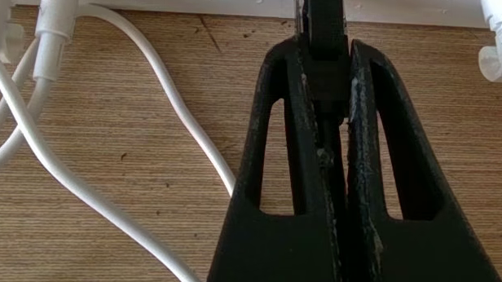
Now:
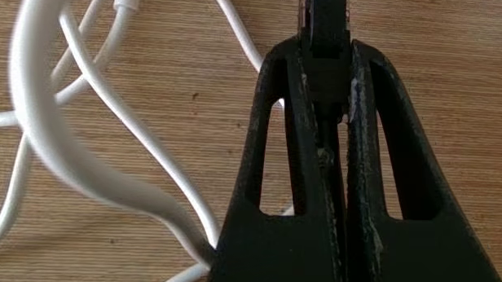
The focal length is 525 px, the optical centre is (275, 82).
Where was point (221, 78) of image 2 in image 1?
[150, 137]
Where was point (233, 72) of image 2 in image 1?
[162, 131]
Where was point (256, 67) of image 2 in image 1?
[186, 125]
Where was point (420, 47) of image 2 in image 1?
hidden
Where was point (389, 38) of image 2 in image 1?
hidden
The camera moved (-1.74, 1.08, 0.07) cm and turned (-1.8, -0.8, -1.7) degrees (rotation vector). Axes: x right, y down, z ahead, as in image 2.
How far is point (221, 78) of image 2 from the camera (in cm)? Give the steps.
In image 1: (150, 137)
Lens distortion: small
Corrected for the turn = (150, 137) rotated by (1.8, 0.8, 1.7) degrees = (157, 117)
Shift in x = 157 - 221 = -64 px
Pixels from centre = 157 - 275 = -118 px
Depth = (focal length · move right - pixels from centre · move ahead) / shift = (525 · (-1.74) - (-118) · 0.07) / (-64) = (-913.5 - (-8.26)) / (-64) = -905.24 / (-64) = 14.1 cm
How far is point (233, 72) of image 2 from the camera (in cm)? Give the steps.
In image 1: (162, 131)
Lens distortion: small
Corrected for the turn = (162, 131) rotated by (1.8, 0.8, 1.7) degrees = (169, 111)
Shift in x = 169 - 233 = -64 px
Pixels from centre = 169 - 275 = -106 px
Depth = (focal length · move right - pixels from centre · move ahead) / shift = (525 · (-1.74) - (-106) · 0.07) / (-64) = (-913.5 - (-7.42)) / (-64) = -906.08 / (-64) = 14.2 cm
